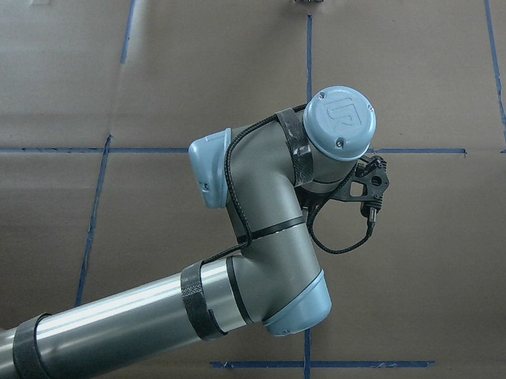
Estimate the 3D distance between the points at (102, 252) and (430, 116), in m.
0.687
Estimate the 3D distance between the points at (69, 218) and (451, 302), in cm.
71.7
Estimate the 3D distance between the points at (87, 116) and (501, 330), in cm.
89.6
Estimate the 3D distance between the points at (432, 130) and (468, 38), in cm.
24.9
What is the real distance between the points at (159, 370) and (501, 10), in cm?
102.5
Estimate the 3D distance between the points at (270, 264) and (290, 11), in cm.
75.7
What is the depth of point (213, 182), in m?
0.444
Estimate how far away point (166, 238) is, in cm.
83.1
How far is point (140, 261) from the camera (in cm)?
81.9
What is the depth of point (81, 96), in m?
0.937
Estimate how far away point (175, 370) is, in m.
0.751
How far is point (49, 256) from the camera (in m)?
0.821
